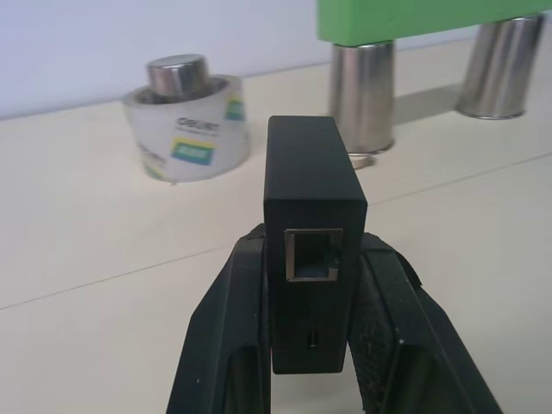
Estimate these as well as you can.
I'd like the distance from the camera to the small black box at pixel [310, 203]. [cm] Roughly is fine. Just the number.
7
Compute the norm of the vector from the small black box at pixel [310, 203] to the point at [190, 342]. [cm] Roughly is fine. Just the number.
3
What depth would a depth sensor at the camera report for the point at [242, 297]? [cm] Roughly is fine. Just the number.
6
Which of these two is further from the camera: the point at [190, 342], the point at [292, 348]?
point at [292, 348]
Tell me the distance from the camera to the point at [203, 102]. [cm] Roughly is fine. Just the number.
25
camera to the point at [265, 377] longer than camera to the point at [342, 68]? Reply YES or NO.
NO
